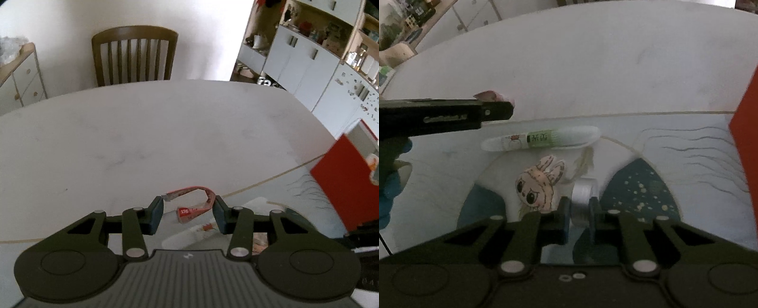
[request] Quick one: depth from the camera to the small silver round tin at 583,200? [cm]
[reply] 13.0
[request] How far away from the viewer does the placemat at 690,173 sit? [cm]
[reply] 18.8
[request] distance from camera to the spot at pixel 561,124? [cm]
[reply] 25.1
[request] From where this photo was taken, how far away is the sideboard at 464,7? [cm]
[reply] 71.4
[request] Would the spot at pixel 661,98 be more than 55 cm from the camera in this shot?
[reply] No.
